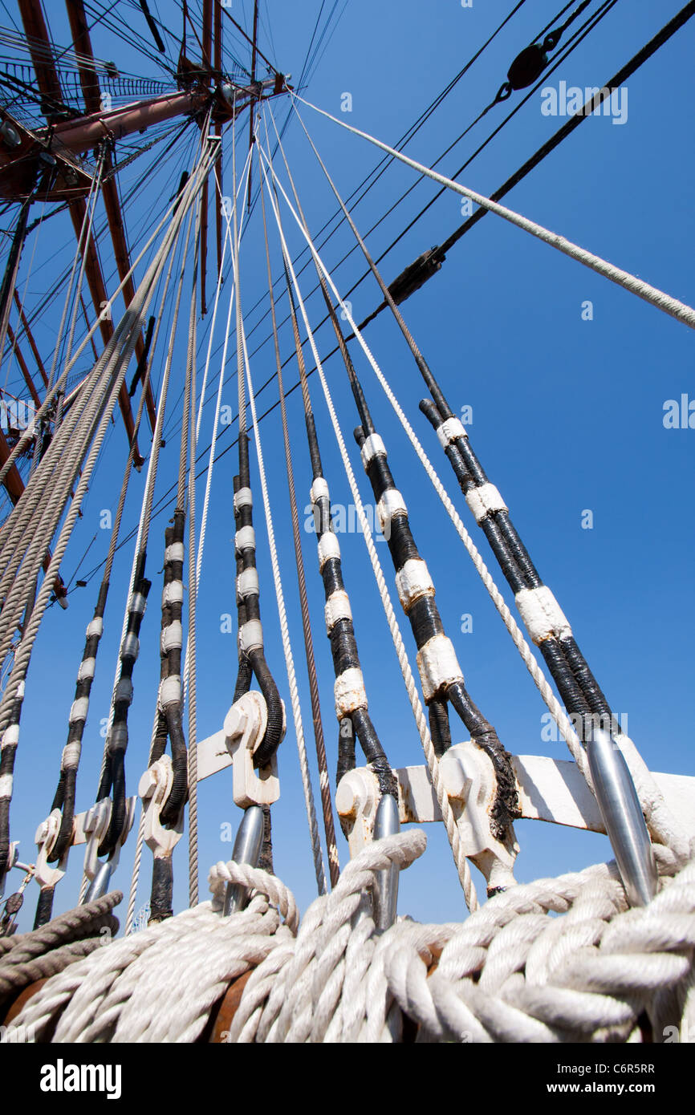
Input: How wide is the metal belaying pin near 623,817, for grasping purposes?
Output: around 0.03 meters
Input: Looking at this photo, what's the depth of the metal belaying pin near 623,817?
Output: around 0.58 meters
